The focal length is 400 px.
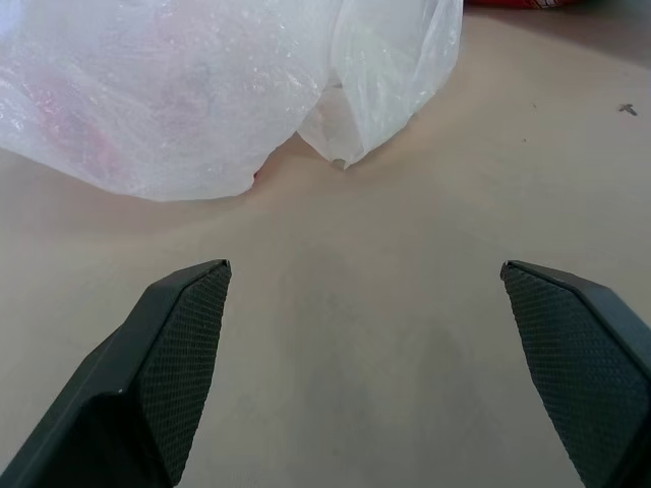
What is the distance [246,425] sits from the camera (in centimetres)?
10.6

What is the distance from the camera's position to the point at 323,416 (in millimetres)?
108

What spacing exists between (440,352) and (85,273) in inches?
5.10

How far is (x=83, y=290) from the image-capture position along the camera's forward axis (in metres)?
0.14

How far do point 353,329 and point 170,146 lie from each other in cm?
9.1

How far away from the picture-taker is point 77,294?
5.67 inches

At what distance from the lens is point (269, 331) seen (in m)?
0.13

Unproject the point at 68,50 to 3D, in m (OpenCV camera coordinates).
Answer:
(-0.079, -0.060, 0.121)

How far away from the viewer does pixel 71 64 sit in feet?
0.40

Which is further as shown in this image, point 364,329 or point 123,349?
point 364,329

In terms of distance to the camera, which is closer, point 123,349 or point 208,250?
point 123,349

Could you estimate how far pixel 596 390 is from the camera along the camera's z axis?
0.219 feet

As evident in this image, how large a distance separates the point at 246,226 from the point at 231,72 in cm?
5.5

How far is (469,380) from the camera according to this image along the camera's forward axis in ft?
0.35

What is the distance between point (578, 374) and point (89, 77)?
0.15 meters

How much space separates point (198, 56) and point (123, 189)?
5.6 cm

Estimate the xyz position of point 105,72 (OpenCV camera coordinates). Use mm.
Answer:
(-70, -56, 126)

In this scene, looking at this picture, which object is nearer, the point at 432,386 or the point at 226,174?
the point at 432,386

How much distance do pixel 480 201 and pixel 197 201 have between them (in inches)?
4.43

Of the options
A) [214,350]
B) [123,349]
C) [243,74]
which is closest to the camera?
[123,349]

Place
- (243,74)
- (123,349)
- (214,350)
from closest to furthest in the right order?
(123,349) < (214,350) < (243,74)

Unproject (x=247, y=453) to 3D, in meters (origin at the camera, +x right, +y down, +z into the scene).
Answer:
(-0.020, 0.052, 0.100)

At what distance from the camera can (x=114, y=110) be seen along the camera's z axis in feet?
0.43
